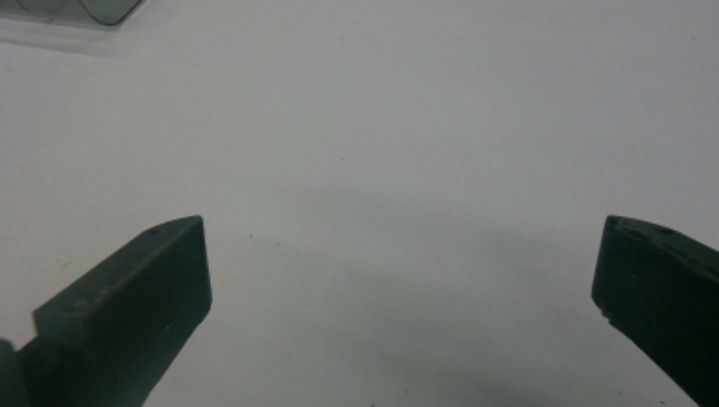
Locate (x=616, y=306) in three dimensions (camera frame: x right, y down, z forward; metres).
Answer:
(0.055, 0.022, 0.083)

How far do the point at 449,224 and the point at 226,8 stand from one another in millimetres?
218

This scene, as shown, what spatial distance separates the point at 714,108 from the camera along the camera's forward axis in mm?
171

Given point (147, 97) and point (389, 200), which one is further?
point (147, 97)

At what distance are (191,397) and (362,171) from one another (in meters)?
0.108

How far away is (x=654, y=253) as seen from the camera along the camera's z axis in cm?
7.2

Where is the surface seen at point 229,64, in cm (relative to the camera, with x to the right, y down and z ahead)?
(-7.6, -8.2, 23.1)

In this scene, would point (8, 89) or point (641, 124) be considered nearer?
point (641, 124)

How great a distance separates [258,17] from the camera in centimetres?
25.4

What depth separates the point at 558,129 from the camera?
17.5cm

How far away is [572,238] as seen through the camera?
0.148m

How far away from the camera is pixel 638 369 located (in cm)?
12.2

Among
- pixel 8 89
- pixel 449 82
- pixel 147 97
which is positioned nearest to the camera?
pixel 449 82

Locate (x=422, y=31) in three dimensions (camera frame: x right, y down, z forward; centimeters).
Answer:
(3.6, -9.7, 22.3)

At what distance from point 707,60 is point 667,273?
17.8cm

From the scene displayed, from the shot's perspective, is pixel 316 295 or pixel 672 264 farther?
pixel 316 295

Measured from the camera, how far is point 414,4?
237mm

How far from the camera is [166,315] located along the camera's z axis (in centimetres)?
7.2

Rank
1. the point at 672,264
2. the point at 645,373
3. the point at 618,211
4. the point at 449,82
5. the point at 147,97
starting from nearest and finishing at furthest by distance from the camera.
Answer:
1. the point at 672,264
2. the point at 645,373
3. the point at 618,211
4. the point at 449,82
5. the point at 147,97

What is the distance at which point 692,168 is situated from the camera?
0.157 m

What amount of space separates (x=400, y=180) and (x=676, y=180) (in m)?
0.110

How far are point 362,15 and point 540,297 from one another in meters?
0.189

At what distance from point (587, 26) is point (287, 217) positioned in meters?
0.186
